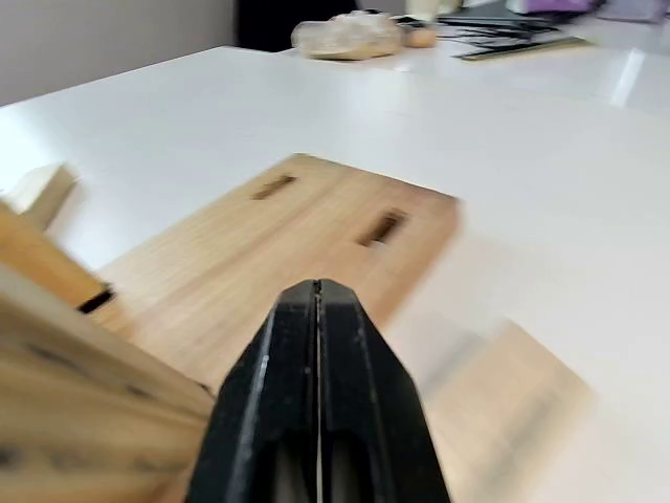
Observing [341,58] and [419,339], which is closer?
[419,339]

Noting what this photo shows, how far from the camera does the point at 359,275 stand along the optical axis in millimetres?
151

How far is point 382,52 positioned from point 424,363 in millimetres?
575

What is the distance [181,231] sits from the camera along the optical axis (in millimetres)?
194

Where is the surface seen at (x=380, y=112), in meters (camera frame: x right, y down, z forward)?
(0.062, -0.179, 0.362)

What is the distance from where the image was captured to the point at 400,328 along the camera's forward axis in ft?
0.51

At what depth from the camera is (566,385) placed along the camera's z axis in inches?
5.00

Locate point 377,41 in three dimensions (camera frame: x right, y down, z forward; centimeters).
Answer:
(8.6, -38.4, 53.6)

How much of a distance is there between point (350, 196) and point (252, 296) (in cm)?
9.1

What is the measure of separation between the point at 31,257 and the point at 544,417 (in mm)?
213

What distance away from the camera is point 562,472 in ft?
0.35

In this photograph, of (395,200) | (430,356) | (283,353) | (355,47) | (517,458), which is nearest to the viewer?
(283,353)

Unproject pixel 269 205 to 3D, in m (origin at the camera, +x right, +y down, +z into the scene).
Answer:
(-0.036, -0.041, 0.203)

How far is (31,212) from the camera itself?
0.24 metres

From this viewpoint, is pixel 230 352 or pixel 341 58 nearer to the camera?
pixel 230 352

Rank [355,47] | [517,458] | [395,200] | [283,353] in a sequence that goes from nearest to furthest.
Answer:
1. [283,353]
2. [517,458]
3. [395,200]
4. [355,47]

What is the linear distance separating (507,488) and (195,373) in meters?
0.12

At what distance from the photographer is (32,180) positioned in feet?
0.92

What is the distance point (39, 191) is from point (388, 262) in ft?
0.97

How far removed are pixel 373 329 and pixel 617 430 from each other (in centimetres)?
11.5

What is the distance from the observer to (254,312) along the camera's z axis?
0.14 metres

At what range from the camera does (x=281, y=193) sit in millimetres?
211

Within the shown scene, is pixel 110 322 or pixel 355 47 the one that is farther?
pixel 355 47
